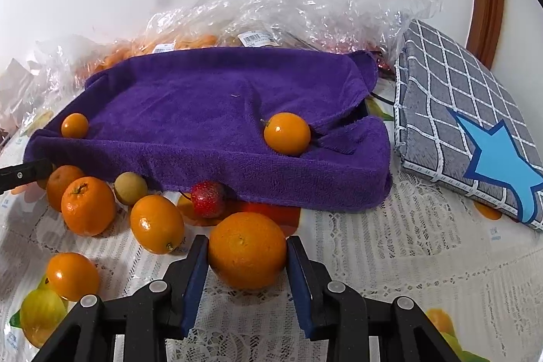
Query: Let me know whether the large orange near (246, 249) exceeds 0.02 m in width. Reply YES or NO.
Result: YES
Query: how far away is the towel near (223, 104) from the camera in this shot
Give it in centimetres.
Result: That's 23.4 cm.
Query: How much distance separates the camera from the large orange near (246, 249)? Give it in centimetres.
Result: 10.2 cm, roughly.
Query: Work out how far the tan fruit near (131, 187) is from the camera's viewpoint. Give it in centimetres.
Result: Estimated at 15.0 cm.
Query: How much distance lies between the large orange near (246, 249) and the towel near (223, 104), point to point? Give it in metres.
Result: Looks like 0.173 m.
